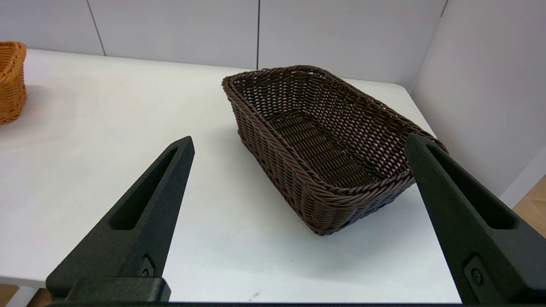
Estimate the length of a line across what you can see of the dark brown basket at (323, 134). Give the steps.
Physical span ~ 19.3 cm
Opposite edges: (267, 175), (363, 92)
Apparent span = sqrt((363 - 267)**2 + (175 - 92)**2) = 127 px
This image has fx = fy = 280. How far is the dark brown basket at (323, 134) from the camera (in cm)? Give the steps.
Distance from the camera = focal length * physical span / apparent span = 280 * 19.3 / 127 = 42.6 cm
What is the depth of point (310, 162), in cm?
41.4
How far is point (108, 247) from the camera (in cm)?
6.9
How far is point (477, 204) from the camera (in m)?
0.086
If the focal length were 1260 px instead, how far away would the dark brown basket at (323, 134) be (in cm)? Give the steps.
Distance from the camera = focal length * physical span / apparent span = 1260 * 19.3 / 127 = 191.5 cm
